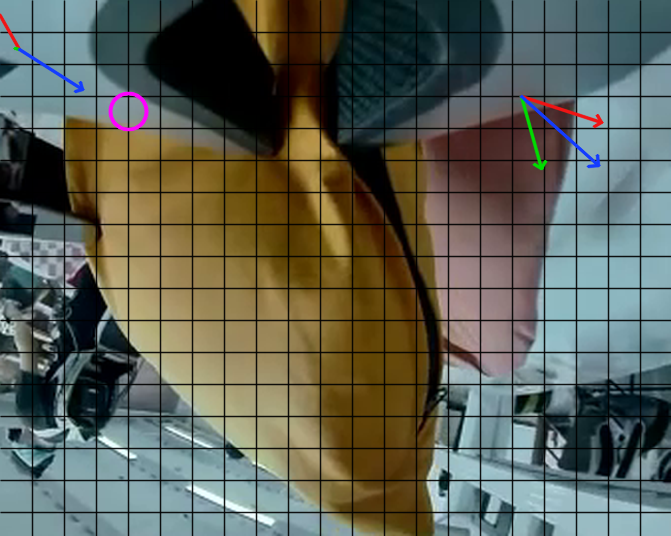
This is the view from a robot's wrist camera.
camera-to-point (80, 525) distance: 160.2 centimeters
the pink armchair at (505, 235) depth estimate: 25.6 centimeters
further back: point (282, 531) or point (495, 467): point (282, 531)
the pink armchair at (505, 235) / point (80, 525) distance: 372.9 centimeters
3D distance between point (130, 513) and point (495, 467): 381.4 centimeters
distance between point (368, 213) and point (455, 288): 24.5 centimeters
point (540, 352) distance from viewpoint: 79.0 centimeters
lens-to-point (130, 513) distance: 217.4 centimeters
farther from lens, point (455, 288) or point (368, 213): point (455, 288)
